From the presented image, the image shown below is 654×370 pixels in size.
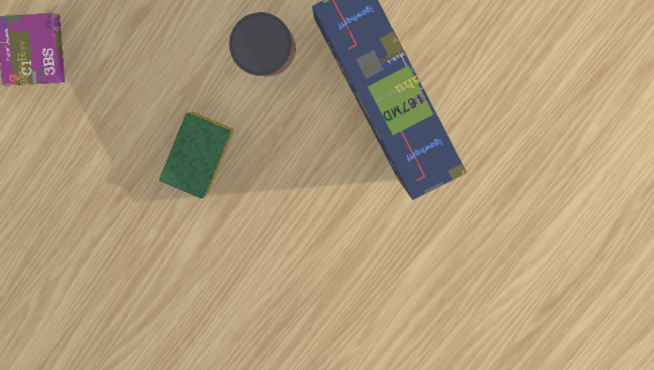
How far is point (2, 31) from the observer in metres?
0.915

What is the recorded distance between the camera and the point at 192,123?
91.8cm

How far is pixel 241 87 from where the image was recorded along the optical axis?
3.120ft

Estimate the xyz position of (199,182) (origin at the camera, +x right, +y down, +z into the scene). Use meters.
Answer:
(-0.150, -0.002, 0.928)

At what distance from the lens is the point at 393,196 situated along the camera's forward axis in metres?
0.969

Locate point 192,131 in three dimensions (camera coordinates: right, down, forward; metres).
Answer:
(-0.157, -0.062, 0.920)

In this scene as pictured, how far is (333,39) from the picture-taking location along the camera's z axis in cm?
78.2

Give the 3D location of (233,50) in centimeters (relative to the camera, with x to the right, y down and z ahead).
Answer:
(-9.8, -14.1, 82.5)

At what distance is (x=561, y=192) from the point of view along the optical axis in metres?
0.968

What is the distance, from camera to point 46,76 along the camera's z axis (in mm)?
922

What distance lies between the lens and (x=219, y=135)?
36.23 inches

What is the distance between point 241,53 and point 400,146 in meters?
0.192

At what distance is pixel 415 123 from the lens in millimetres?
793
